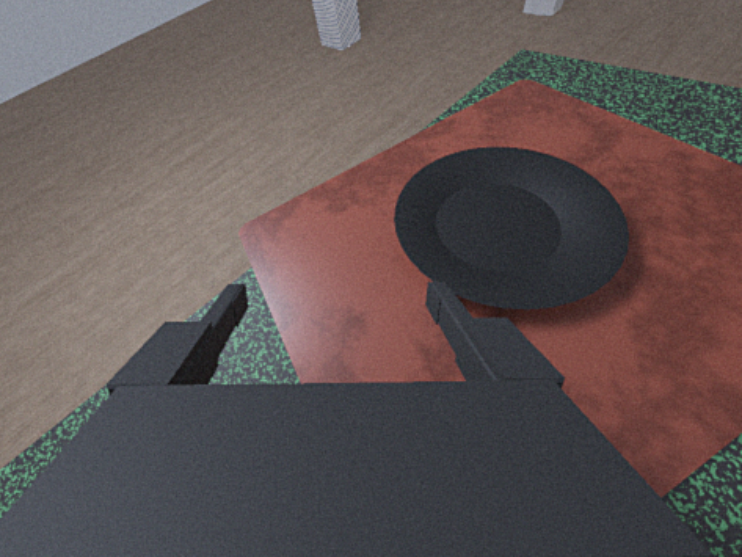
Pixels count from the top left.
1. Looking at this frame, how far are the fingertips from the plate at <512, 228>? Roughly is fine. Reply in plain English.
Measured at the fingertips, my distance to the plate is 19 centimeters.
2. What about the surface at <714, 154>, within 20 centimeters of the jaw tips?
Nope
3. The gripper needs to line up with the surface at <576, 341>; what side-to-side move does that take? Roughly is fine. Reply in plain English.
The horizontal offset in the image from the tool tip to the surface at <576, 341> is 17 centimeters right.
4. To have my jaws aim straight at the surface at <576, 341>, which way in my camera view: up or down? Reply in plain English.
Per the wrist feed, pointing the jaws at the surface at <576, 341> needs a move down.
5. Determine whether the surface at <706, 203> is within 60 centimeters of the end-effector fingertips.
Yep
